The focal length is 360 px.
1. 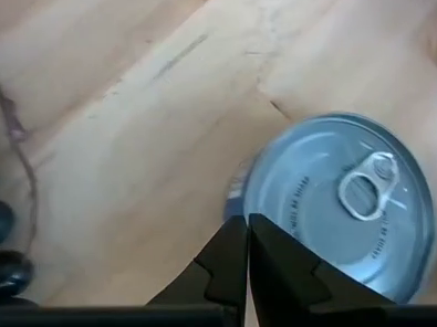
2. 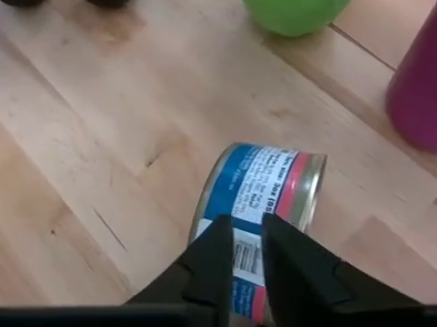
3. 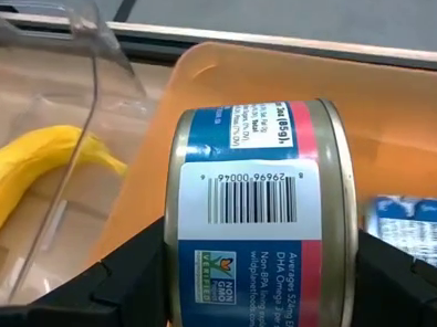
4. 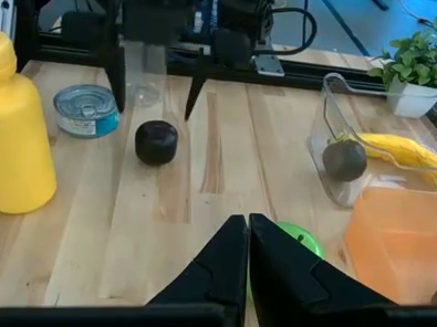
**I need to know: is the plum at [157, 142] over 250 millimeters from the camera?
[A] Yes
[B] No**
A

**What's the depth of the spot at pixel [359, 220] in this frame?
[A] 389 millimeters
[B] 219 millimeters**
A

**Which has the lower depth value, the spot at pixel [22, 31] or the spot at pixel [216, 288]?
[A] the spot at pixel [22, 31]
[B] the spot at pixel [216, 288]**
B

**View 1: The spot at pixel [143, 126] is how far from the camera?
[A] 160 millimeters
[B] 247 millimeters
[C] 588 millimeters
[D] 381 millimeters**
A

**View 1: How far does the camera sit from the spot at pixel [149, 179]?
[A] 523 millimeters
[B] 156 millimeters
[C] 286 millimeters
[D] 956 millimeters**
B

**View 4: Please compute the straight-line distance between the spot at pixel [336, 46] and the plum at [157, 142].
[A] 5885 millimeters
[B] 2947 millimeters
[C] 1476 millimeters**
B

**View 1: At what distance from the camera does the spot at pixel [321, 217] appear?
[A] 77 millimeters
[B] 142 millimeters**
B

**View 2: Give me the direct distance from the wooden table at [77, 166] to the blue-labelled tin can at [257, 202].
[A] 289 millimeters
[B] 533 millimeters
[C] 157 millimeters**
C

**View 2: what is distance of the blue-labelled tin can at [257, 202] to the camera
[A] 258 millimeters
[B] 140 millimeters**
B

